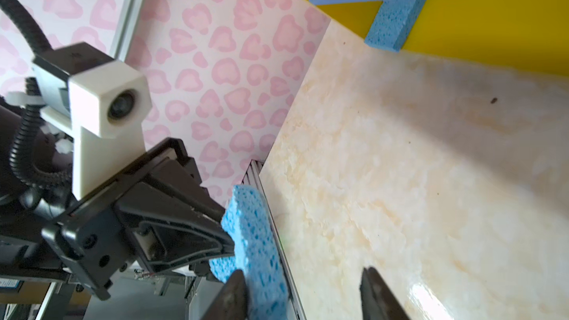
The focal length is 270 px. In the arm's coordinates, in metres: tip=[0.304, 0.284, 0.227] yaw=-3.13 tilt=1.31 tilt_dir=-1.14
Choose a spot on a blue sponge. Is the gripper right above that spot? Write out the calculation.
Blue sponge: pixel (391, 26)
Spot straight below the gripper: (547, 304)
Error right in the image ≈ -0.032 m
Error up in the image ≈ 0.330 m
Image right, in the arm's axes = (cos(yaw), sin(yaw)) = (cos(-3.13), sin(-3.13)) = (-1.000, -0.012)
Image up, in the arm's axes = (-sin(yaw), cos(yaw)) = (0.012, -1.000)
Move = error right × image right + error up × image up = -0.032 × (-1.000, -0.012) + 0.330 × (0.012, -1.000) = (0.036, -0.330) m
Target = tip + move = (0.304, 0.284) + (0.036, -0.330) = (0.340, -0.046) m
Length of the move = √(0.036² + (-0.330)²) = 0.332 m
Lined up (within 0.02 m)? 0.332 ≥ 0.02, so no
